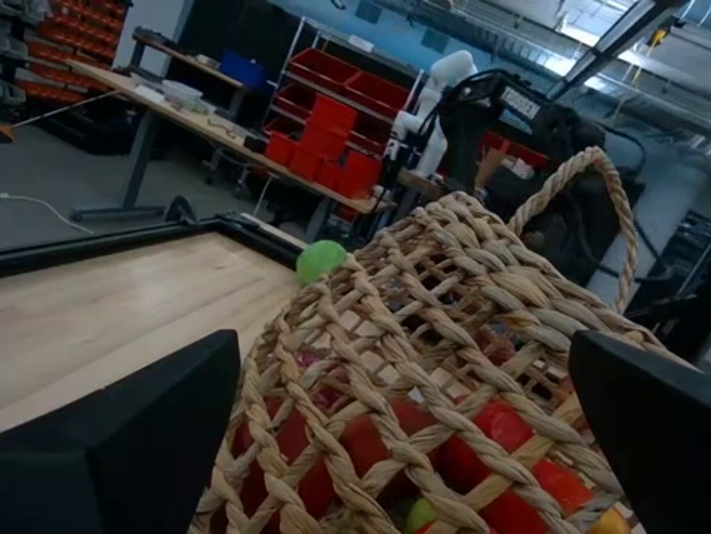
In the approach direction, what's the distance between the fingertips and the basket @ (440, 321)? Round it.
7 cm ahead.
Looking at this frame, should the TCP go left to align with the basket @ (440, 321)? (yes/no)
no
